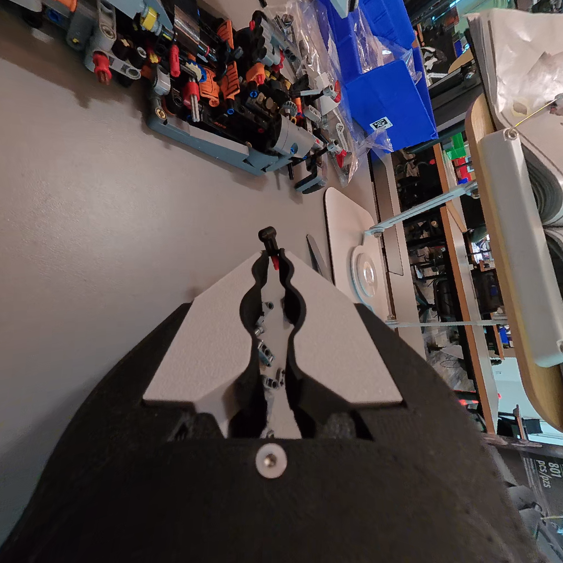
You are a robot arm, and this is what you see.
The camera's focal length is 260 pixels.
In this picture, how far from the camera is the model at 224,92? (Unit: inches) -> 7.4 in.
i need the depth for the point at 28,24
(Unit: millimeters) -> 121 mm.
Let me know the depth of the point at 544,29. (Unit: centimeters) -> 28.4 cm.
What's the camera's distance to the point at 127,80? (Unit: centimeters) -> 14.7 cm.
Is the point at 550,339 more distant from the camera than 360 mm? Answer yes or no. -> No.
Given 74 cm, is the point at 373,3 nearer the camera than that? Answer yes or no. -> Yes.
